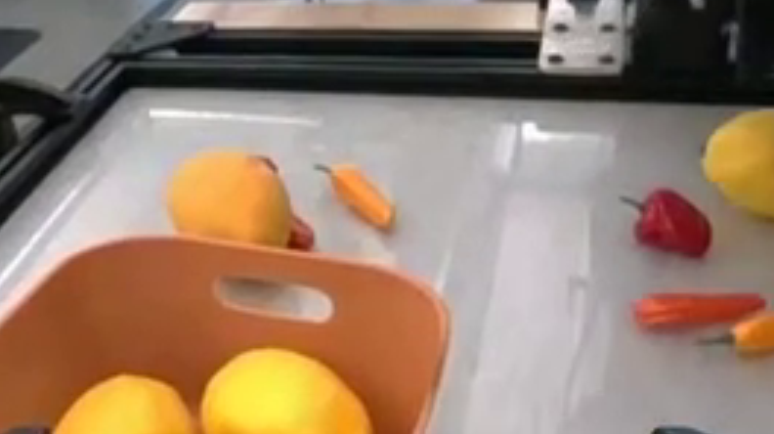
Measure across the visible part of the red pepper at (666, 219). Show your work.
Real size ≈ 3.2 cm
Opposite edges: (640, 211), (710, 234)
Size in the image = √((710 - 640)² + (234 - 211)²) = 74 px
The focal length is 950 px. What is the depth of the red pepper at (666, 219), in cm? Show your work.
Depth = focal length · real size / size in the image = 950 · 3.2 / 74 = 41.1 cm
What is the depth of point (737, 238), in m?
0.450
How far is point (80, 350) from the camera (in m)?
0.357
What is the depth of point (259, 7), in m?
0.746
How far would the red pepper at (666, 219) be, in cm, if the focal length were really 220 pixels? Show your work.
Depth = focal length · real size / size in the image = 220 · 3.2 / 74 = 9.5 cm
